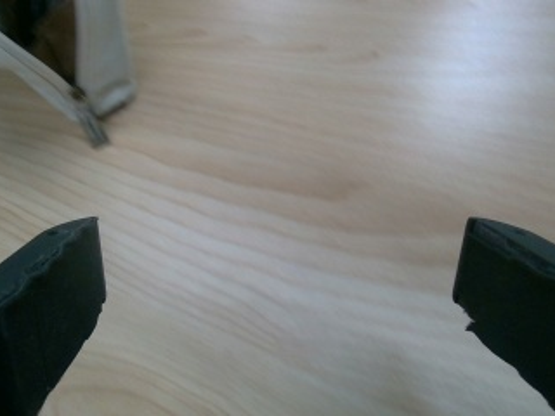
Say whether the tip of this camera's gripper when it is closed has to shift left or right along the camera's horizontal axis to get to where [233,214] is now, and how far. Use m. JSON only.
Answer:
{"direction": "left", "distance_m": 0.020}

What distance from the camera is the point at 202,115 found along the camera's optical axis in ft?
0.691

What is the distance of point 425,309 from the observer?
0.469ft

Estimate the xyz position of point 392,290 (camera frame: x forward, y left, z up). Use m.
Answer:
(0.148, -0.044, -0.031)

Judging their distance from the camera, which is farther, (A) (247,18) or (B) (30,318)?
(A) (247,18)

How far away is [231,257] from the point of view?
0.160 metres

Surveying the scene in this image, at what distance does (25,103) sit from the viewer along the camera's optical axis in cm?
23.2

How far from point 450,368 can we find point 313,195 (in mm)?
85

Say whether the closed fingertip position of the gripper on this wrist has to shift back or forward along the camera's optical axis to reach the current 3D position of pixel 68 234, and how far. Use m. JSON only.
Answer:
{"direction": "back", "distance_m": 0.038}

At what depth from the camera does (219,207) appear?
0.175 metres

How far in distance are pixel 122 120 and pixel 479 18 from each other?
22.3 centimetres

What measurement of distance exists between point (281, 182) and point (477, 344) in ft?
0.327

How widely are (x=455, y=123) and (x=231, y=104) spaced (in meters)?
0.116

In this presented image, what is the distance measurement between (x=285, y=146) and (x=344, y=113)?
3.7 cm

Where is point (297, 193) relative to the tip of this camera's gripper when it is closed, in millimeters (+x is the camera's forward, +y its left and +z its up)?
(63, -9, 13)

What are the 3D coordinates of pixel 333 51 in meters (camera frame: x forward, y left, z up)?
(0.232, -0.034, 0.096)

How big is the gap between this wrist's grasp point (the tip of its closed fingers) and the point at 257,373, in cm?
5.7

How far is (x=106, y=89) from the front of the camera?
0.203m

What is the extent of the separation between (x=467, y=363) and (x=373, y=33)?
0.632 ft

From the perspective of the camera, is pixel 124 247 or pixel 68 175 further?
pixel 68 175

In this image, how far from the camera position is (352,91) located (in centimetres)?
21.1

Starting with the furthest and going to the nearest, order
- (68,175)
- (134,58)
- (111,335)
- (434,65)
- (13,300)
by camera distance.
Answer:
1. (134,58)
2. (434,65)
3. (68,175)
4. (111,335)
5. (13,300)

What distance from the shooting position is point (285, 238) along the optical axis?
16.3 cm

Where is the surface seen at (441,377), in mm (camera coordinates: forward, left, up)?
(130, -54, -57)

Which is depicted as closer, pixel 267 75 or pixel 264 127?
pixel 264 127

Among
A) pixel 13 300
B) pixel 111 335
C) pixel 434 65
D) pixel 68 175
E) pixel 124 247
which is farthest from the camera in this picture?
pixel 434 65

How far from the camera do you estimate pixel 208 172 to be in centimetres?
18.7
